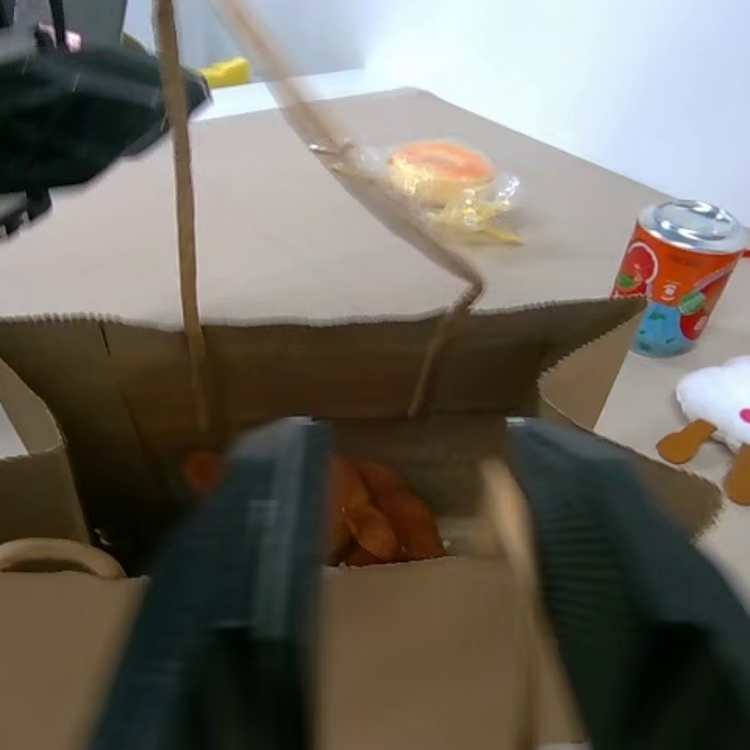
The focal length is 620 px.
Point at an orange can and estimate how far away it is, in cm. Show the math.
Pixel: (686, 249)
Edges: (625, 253), (717, 299)
Size in the image = sqrt((717 - 625)^2 + (299 - 253)^2) = 103 px
Actual size: about 6.4 cm
Distance = focal length * actual size / size in the image = 620 * 6.4 / 103 = 38.5 cm
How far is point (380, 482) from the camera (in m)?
0.26
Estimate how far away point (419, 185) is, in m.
0.56
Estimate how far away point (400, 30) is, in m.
0.84
